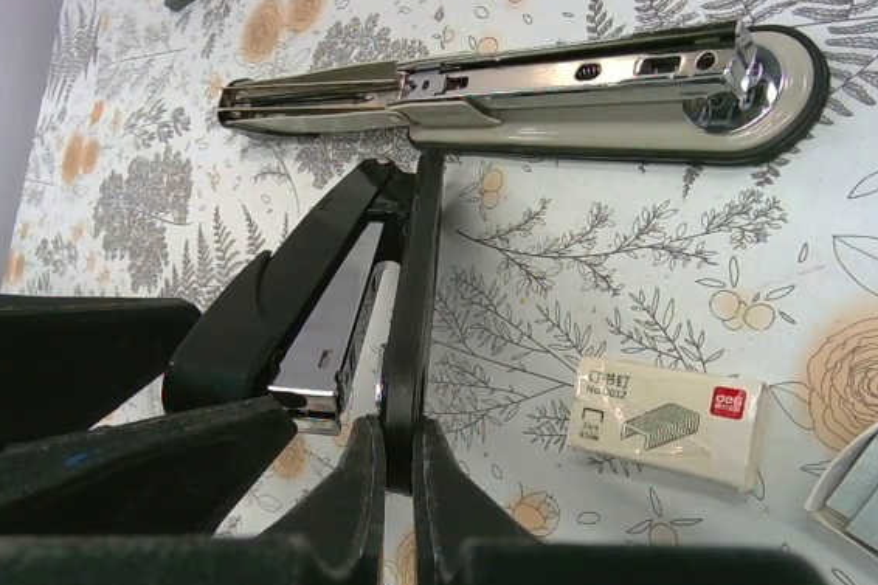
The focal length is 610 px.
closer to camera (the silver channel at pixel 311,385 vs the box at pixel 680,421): the silver channel
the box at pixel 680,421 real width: 2.9 cm
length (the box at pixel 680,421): 5.4 cm
